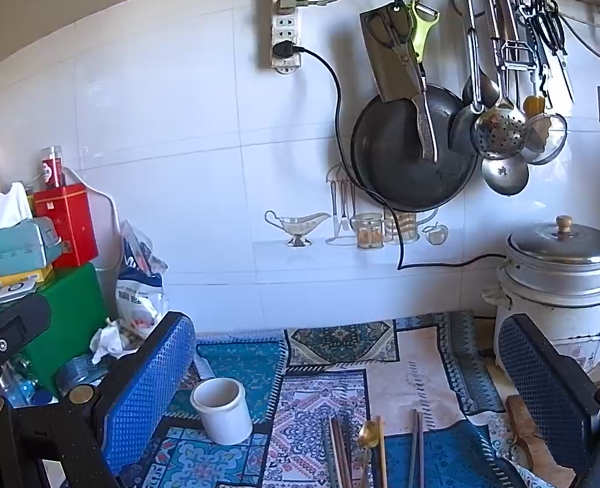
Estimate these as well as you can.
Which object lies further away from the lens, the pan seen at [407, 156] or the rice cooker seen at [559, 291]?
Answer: The pan
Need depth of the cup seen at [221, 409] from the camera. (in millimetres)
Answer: Approx. 511 mm
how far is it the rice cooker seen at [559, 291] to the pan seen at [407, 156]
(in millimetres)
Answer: Approx. 343 mm
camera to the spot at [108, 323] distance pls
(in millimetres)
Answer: Approx. 733 mm
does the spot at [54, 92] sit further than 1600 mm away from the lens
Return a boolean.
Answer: False
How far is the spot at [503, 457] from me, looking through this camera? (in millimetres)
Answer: Approx. 413 mm
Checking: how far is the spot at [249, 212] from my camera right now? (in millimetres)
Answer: Approx. 731 mm
